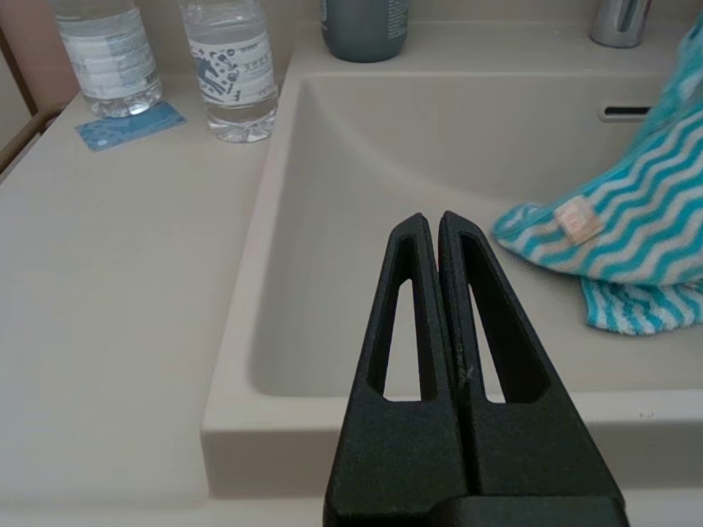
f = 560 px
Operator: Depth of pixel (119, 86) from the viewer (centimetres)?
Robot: It's 49.2 centimetres away.
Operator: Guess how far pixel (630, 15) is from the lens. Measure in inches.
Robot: Its depth is about 18.4 inches.
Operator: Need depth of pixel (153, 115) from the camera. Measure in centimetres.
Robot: Somewhere near 50.9 centimetres.
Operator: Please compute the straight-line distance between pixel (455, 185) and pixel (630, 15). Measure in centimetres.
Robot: Straight line: 21.0 centimetres.
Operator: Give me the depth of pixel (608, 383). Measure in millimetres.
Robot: The camera is 364 millimetres from pixel (608, 383).
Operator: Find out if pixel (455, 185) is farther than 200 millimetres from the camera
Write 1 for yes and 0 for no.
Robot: 1
